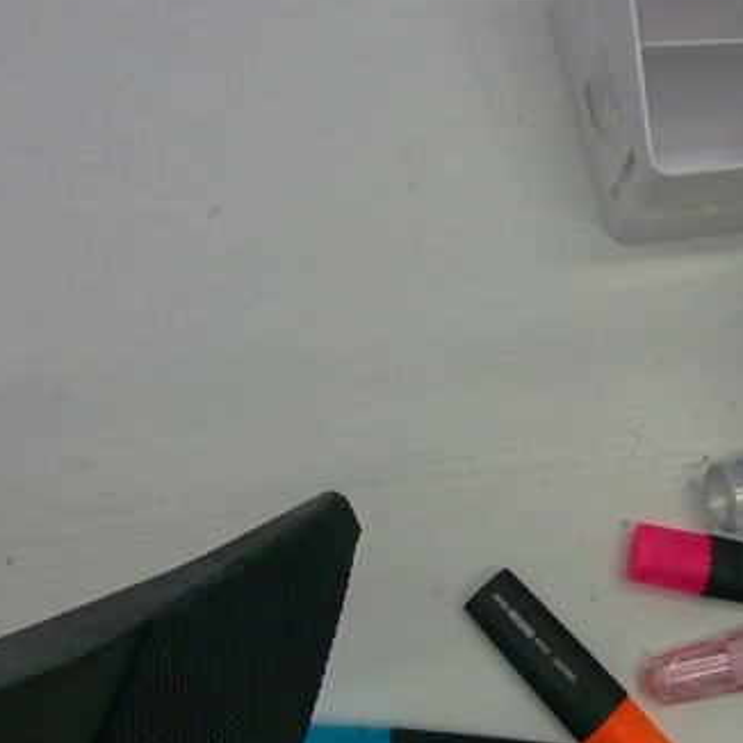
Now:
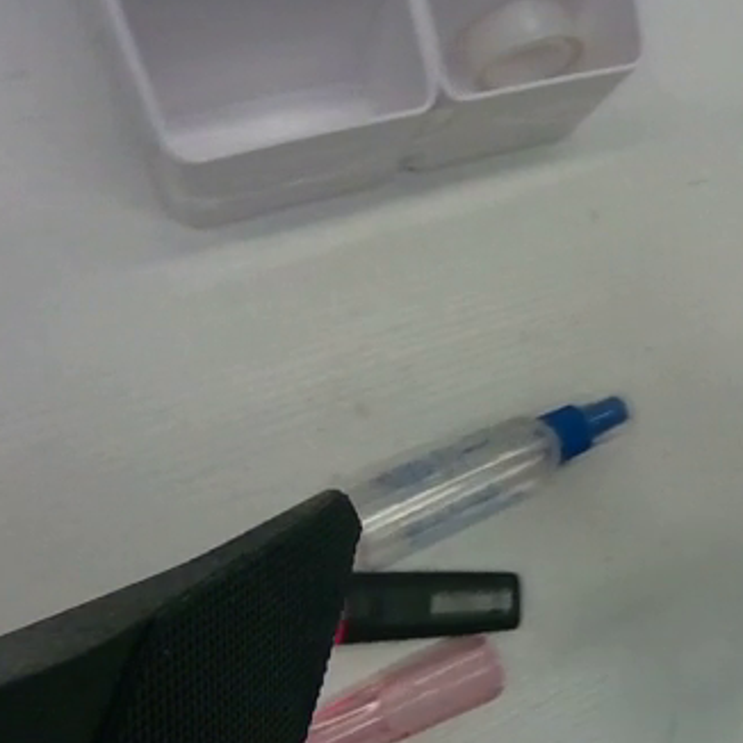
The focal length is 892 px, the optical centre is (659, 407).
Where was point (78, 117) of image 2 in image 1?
[552, 153]
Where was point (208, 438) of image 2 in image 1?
[615, 408]
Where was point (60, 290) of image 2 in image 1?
[525, 277]
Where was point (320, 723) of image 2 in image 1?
[677, 663]
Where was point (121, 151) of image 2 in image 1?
[578, 181]
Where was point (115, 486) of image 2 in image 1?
[544, 433]
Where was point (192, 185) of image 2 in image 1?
[649, 199]
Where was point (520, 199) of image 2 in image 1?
out of view
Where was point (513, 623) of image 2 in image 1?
out of view
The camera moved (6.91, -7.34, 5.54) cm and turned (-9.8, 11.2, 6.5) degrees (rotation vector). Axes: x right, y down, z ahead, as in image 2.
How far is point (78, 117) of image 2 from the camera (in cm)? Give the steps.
Same point in image 1: (552, 153)
Lens distortion: too large to triangulate
Depth by eye ≈ 33.4 cm
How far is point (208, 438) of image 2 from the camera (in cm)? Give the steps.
Same point in image 1: (615, 408)
Lens distortion: small
With the camera's turn undone = (615, 408) rotated by (9.8, -11.2, -6.5) degrees = (426, 267)
Disparity in x = 426 - 208 = 218 px
Pixels from centre = 426 - 659 = -233 px
Depth = (focal length * move right - pixels from centre * move ahead) / disparity = (892 * 6.91 - (-233) * 5.54) / 218 = (6163.72 - (-1290.82)) / 218 = 7454.54 / 218 = 34.2 cm
